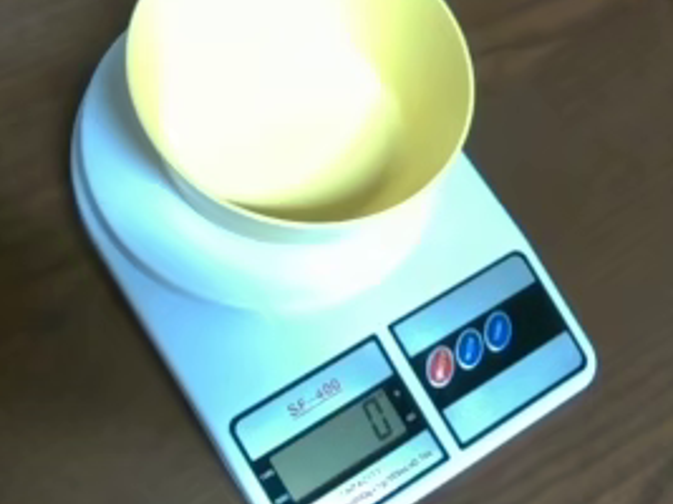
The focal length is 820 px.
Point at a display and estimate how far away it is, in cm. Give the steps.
Location: (364, 427)
Opposite edges: (283, 480), (393, 409)
Apparent size = √((393 − 283)² + (480 − 409)²) = 131 px
Actual size ≈ 5.0 cm
Distance = focal length × actual size ÷ apparent size = 820 × 5.0 ÷ 131 = 31.3 cm
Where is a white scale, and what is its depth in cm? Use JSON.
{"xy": [364, 374], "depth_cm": 31.2}
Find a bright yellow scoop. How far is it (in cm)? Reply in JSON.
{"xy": [296, 46], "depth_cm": 32.2}
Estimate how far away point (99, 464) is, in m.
0.311
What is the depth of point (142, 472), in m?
0.312
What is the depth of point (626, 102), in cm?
39.0
